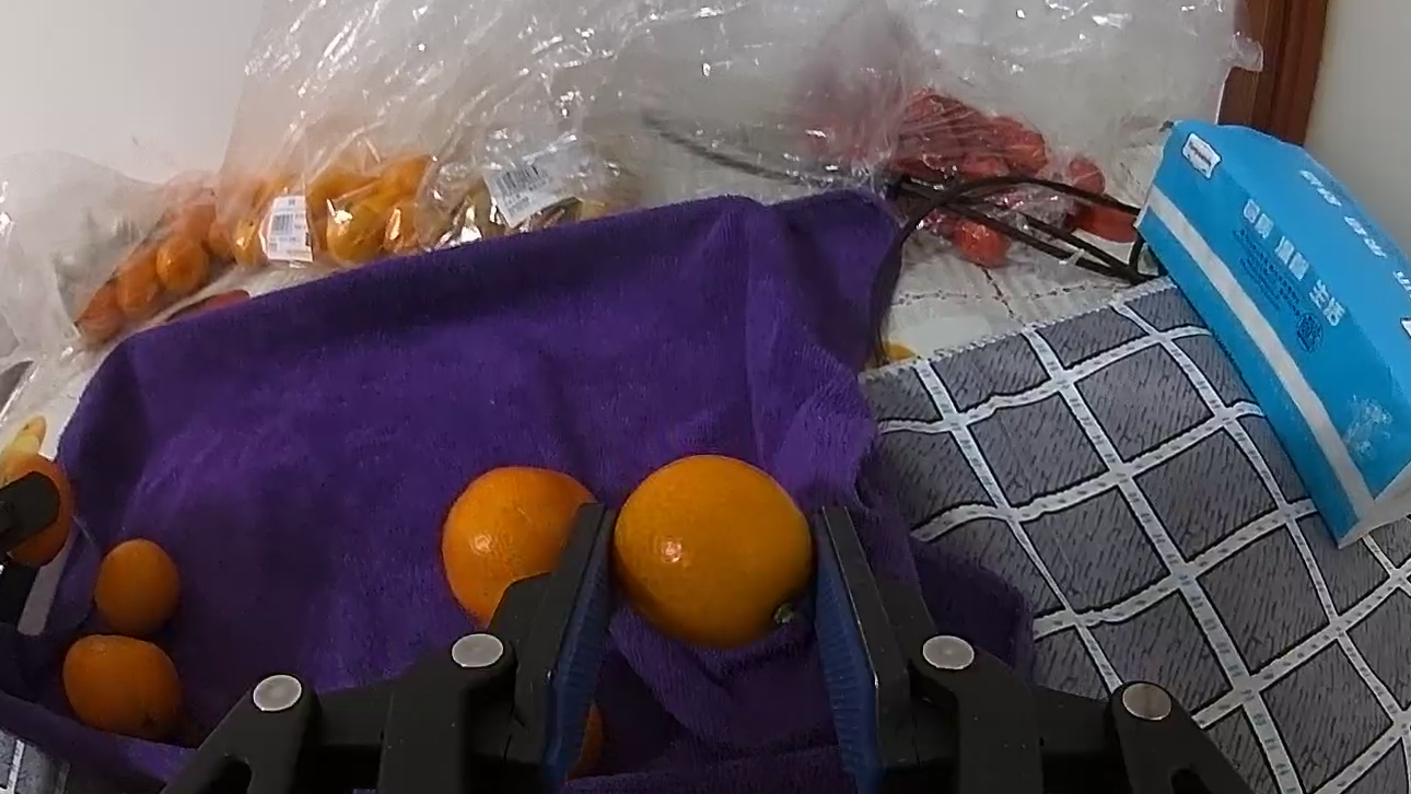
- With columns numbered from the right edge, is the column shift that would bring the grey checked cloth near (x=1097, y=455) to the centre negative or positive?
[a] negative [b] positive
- b
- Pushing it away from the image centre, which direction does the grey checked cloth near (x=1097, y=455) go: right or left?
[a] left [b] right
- b
